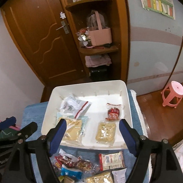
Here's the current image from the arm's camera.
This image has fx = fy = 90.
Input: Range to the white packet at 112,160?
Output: Looks like 8.4 in.
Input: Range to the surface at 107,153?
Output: Looks like 9.5 in.
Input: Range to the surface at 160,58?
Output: Looks like 23.5 in.
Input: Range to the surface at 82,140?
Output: Looks like 11.3 in.
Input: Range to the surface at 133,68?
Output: Looks like 27.0 in.
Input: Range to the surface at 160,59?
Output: Looks like 23.6 in.
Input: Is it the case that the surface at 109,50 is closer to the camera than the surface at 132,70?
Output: yes
